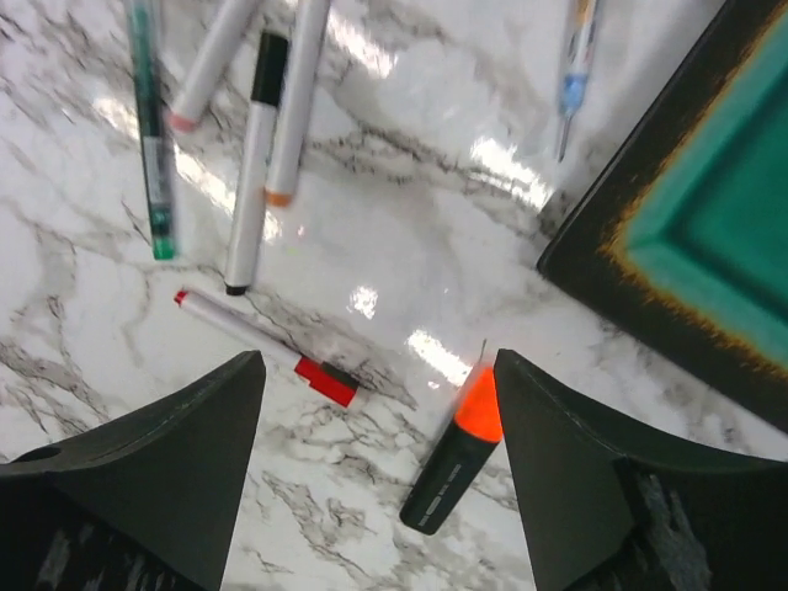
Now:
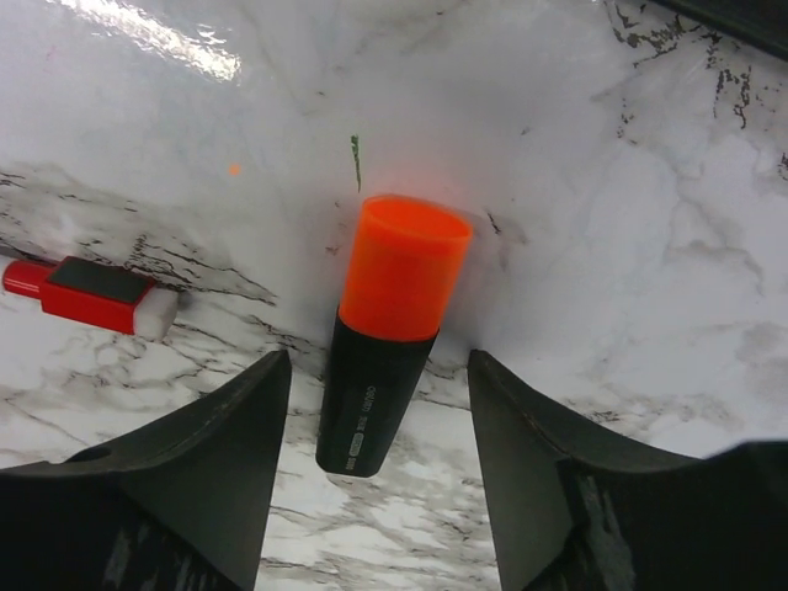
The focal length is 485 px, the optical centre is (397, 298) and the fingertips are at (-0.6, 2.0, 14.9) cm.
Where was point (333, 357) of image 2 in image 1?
[438, 445]
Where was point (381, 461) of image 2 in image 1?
[439, 524]
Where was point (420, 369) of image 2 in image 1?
[483, 462]
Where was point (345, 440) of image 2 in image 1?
[428, 501]
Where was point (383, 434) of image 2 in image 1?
[449, 502]
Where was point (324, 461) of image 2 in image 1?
[407, 515]
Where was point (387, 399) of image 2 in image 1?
[463, 475]
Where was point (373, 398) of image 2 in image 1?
[457, 472]
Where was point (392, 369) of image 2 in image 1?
[473, 456]
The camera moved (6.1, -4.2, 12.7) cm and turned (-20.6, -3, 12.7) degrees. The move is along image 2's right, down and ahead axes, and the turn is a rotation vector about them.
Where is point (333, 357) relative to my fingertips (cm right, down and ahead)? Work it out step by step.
In image 1: (438, 445)
Lens distortion: small
With the camera's turn undone = (438, 445) rotated by (20.6, 3, -12.7) degrees = (473, 253)
Disparity in x = 473 - 333 = 140 px
Pixels from centre = 473 - 397 = 76 px
Depth = (focal length * move right - pixels from centre * move ahead) / disparity = (485 * 6.1 - 76 * 12.7) / 140 = (2958.5 - 965.2) / 140 = 1993.3 / 140 = 14.2 cm
Right of the camera = (x - centre x) * depth / focal length = (333 - 397) * 14.2 / 485 = -1.9 cm
Down from the camera = (y - centre y) * depth / focal length = (357 - 298) * 14.2 / 485 = 1.7 cm
From the fingertips = (right, down, depth) - fingertips = (-1.9, 1.7, 14.2) - (-0.6, 2.0, 14.9) = (-1.3, -0.3, -0.7) cm
Between the fingers? yes
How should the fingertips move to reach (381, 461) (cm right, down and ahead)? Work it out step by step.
In image 1: (439, 524)
Lens distortion: small
With the camera's turn undone = (439, 524) rotated by (20.6, 3, -12.7) degrees = (486, 322)
Disparity in y = 322 - 461 = -139 px
Pixels from centre = 322 - 298 = 24 px
Depth = (focal length * move down - pixels from centre * move ahead) / disparity = (485 * (-4.2) - 24 * 12.7) / (-139) = (-2037 - 304.8) / (-139) = -2341.8 / (-139) = 16.8 cm
Right of the camera = (x - centre x) * depth / focal length = (381 - 397) * 16.8 / 485 = -0.6 cm
Down from the camera = (y - centre y) * depth / focal length = (461 - 298) * 16.8 / 485 = 5.6 cm
From the fingertips = (right, down, depth) - fingertips = (-0.6, 5.6, 16.8) - (-0.6, 2.0, 14.9) = (0.0, 3.6, 1.9) cm
Between the fingers? no
